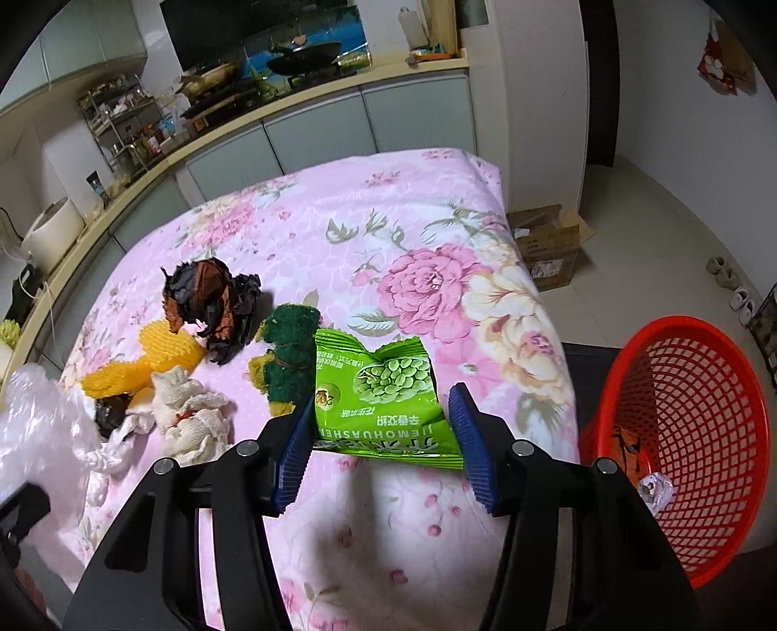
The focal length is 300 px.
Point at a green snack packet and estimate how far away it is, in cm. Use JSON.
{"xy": [376, 402], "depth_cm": 9.6}
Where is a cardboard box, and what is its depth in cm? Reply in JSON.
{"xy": [548, 248], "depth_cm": 85.5}
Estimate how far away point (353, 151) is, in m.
0.962
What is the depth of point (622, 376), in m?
0.140
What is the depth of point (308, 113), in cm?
82.6
